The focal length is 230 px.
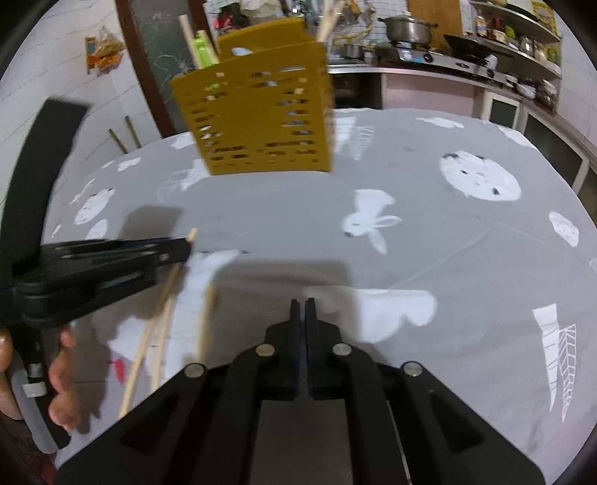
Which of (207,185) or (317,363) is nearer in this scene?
(317,363)

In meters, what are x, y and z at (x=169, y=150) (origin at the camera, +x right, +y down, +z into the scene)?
(-0.236, -0.172, 0.344)

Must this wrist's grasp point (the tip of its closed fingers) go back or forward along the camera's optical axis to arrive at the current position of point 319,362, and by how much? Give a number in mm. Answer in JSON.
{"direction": "back", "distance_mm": 59}

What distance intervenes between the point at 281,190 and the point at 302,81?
103mm

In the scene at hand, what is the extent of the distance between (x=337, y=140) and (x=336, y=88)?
2.647 ft

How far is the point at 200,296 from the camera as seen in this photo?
14.9 centimetres

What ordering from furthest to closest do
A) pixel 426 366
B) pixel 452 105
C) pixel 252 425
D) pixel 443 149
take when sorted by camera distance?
pixel 452 105 > pixel 443 149 > pixel 426 366 > pixel 252 425

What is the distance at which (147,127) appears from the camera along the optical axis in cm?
131.1

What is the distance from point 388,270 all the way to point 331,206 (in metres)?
0.073

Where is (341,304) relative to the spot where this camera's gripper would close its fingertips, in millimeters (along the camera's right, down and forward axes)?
(24, -1, 2)

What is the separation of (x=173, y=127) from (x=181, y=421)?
1.868 metres

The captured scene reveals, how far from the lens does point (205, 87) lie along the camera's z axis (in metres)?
0.167

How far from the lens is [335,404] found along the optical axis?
0.095m

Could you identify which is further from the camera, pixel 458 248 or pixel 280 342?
pixel 458 248

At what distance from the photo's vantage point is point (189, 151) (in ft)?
1.039

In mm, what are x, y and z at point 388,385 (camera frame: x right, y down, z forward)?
(29, 45, 60)

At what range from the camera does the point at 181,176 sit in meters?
0.270

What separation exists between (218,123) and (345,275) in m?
0.191

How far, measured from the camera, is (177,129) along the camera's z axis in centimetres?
139.7

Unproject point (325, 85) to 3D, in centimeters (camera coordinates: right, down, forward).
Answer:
(2.4, -14.6, 17.3)

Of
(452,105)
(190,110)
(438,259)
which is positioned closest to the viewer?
(438,259)

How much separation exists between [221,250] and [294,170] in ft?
0.375

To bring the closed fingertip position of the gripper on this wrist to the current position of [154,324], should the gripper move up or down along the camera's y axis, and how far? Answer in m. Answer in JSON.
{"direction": "down", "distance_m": 0.022}

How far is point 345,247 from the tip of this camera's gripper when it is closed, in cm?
5.4

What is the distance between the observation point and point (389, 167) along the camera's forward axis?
208mm

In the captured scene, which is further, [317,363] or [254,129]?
[254,129]

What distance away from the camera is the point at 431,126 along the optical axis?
25.5cm
